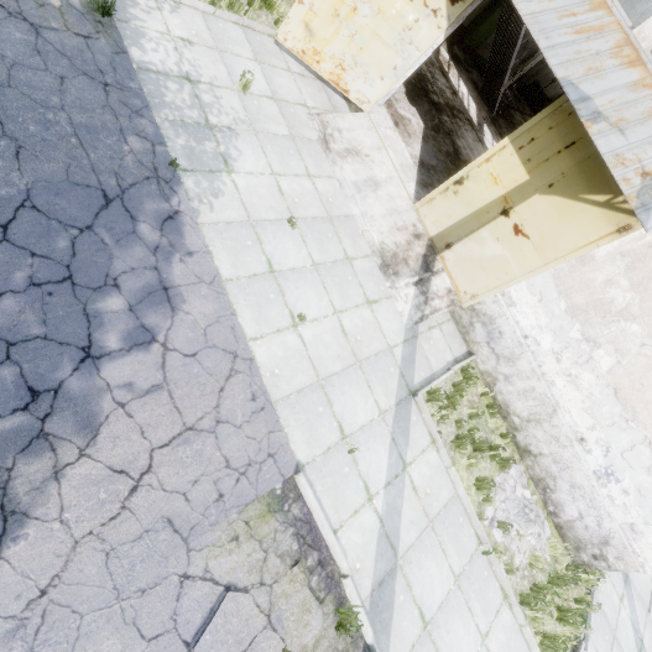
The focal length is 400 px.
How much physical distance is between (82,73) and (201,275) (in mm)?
3523

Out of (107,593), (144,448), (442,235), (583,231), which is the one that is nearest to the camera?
(107,593)

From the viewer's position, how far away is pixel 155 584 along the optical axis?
14.2 ft

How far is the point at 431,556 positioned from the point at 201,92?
914cm

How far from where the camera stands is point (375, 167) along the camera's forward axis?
9.59 m

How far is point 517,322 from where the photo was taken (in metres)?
8.72

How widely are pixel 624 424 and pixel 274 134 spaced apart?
918 cm

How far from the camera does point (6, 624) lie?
362 centimetres

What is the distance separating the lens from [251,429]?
557cm

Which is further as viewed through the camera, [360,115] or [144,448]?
[360,115]

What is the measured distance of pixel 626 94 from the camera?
5940 millimetres

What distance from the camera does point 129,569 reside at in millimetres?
4248

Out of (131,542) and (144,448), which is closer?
(131,542)

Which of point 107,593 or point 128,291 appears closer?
point 107,593

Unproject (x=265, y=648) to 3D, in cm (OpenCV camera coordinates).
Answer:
(-68, 366, 475)

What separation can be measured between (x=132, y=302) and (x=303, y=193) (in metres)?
4.24

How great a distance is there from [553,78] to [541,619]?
105ft

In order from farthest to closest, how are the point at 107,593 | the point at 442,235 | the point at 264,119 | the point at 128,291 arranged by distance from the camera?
1. the point at 442,235
2. the point at 264,119
3. the point at 128,291
4. the point at 107,593

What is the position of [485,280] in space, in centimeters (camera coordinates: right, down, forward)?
(368, -107, 897)

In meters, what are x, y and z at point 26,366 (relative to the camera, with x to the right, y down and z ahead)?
(-3.13, 0.41, 4.27)

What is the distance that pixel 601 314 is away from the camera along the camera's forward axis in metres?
7.58

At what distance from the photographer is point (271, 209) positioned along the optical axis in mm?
7273

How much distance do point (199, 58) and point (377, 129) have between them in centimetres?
464
